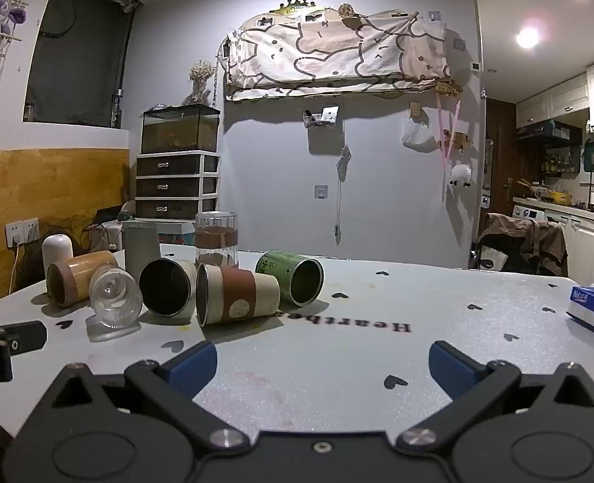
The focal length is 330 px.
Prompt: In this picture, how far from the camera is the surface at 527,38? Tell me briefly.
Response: The surface at 527,38 sits 5 ft from the camera.

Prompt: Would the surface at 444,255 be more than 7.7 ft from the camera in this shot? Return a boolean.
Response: false

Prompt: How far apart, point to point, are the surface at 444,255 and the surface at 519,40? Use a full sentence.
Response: The vector from the surface at 444,255 to the surface at 519,40 has a length of 5 ft.

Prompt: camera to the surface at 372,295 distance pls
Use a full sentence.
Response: The distance between the lens and the surface at 372,295 is 2 ft.

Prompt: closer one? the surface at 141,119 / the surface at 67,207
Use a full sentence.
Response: The surface at 141,119 and the surface at 67,207 differ in depth, and the closer of them is the surface at 67,207.

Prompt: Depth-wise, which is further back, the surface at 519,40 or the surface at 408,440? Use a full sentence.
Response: Comparing the surface at 519,40 with the surface at 408,440, the object at greater depth is the surface at 519,40.

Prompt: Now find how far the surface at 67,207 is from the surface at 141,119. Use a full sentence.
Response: Going straight from the surface at 141,119 to the surface at 67,207 covers 2 ft.

